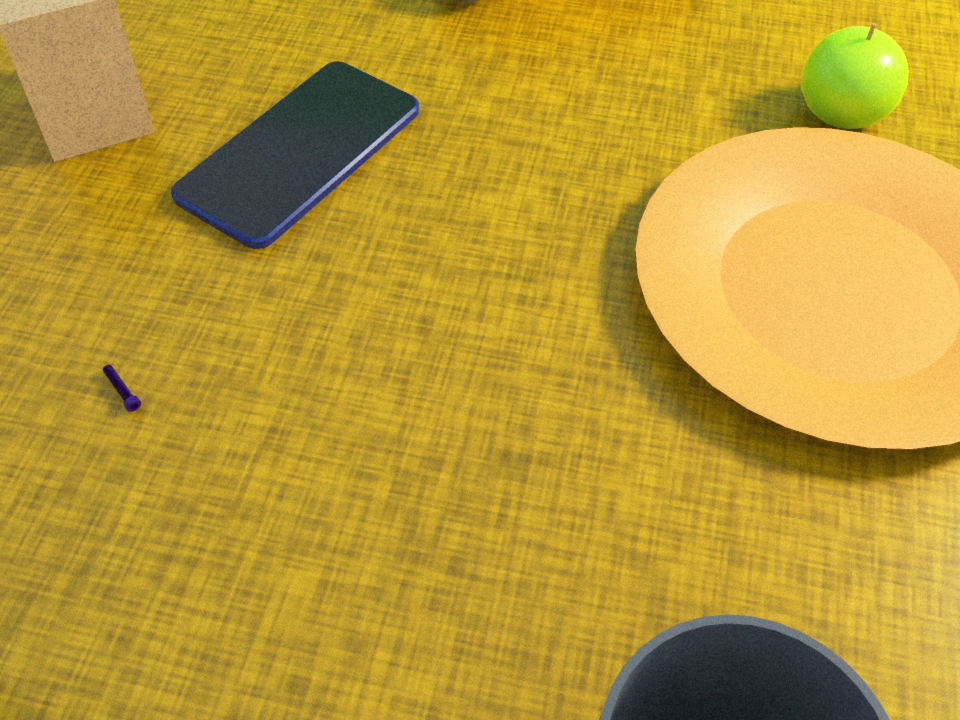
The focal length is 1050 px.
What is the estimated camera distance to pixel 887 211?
0.587 meters

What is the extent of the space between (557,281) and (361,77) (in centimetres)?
19.5

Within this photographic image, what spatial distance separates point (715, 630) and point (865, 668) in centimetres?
13.5

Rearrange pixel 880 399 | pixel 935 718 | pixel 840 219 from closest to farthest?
pixel 935 718 → pixel 880 399 → pixel 840 219

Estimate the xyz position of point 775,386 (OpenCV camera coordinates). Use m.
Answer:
(0.143, 0.013, 0.506)

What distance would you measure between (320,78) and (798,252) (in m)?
0.304

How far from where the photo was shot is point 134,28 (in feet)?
2.244

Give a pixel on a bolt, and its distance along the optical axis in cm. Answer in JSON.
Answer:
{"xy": [122, 389], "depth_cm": 50.6}

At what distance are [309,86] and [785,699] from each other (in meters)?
0.449

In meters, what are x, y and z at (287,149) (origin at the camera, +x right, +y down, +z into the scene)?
(-0.111, -0.122, 0.606)

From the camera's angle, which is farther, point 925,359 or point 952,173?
point 952,173

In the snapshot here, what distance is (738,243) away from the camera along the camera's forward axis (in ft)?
1.878

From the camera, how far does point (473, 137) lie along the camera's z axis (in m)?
0.626

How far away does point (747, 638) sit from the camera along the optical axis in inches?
13.50

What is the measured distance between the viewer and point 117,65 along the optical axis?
58.0 cm

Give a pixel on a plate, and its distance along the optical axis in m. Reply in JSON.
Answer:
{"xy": [815, 282], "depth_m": 0.556}

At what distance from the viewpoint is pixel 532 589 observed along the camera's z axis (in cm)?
45.4

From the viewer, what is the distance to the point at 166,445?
495 mm

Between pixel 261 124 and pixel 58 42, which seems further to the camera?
pixel 261 124
